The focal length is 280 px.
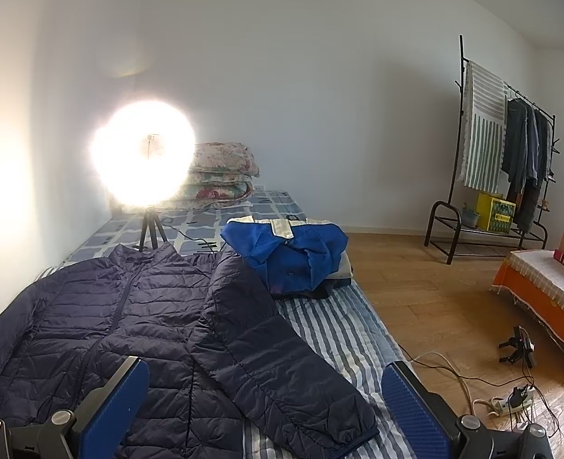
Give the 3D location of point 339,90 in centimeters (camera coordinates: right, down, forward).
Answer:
(39.3, -95.4, 173.0)

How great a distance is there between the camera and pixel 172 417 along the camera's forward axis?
0.309 meters

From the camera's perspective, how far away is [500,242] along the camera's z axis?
84.29 inches

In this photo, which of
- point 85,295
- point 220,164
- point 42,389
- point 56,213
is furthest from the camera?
point 220,164

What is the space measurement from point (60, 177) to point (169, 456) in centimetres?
101.3

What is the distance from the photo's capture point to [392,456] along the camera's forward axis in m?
0.273

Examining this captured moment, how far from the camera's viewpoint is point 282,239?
0.692m

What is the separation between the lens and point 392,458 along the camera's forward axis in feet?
0.880

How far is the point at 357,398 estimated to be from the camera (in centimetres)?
36.2

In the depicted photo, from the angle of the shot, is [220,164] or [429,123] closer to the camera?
[220,164]

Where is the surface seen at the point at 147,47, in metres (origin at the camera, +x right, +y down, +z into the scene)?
(-0.828, -1.243, 1.424)

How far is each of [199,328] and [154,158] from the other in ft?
1.841

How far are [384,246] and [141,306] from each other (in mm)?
1665

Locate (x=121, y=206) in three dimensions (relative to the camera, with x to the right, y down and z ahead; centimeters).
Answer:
(-83.9, -15.0, 133.0)

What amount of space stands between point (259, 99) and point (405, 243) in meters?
1.433

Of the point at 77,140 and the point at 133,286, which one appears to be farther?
the point at 77,140

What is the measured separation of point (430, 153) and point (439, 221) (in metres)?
0.544

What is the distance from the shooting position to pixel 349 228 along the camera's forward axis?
208.0cm

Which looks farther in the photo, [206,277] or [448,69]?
[448,69]

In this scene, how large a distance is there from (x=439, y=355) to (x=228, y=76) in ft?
6.097

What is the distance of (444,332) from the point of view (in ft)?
3.324

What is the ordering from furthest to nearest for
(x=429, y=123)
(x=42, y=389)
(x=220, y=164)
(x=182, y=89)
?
(x=429, y=123) → (x=182, y=89) → (x=220, y=164) → (x=42, y=389)

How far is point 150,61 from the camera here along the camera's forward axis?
1462 mm
